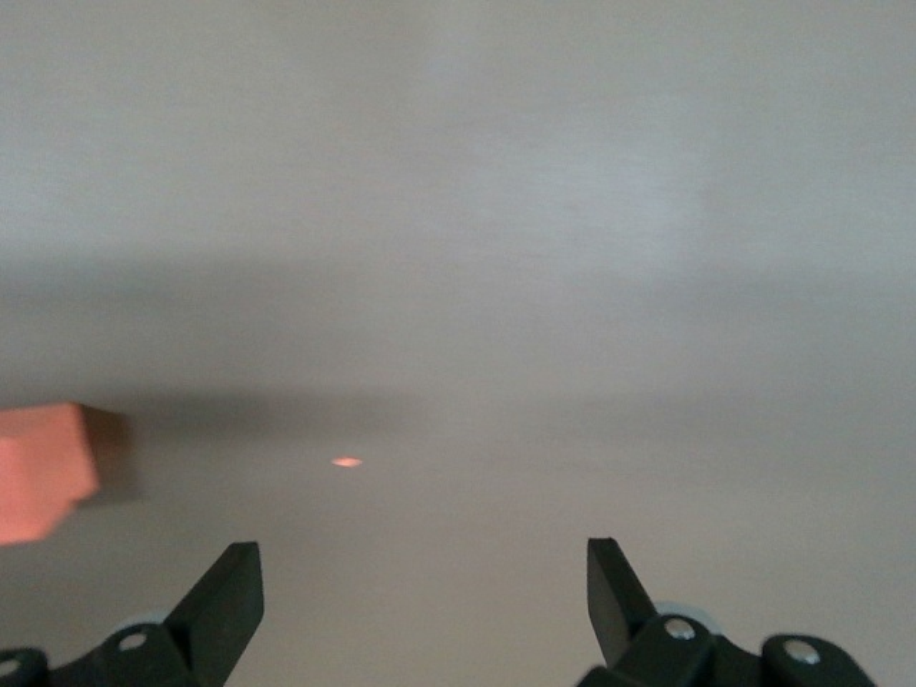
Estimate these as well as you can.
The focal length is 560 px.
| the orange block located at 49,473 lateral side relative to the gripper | left |
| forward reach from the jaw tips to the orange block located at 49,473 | 15 cm |
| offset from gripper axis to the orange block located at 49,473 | left: 22 cm, then down: 3 cm |
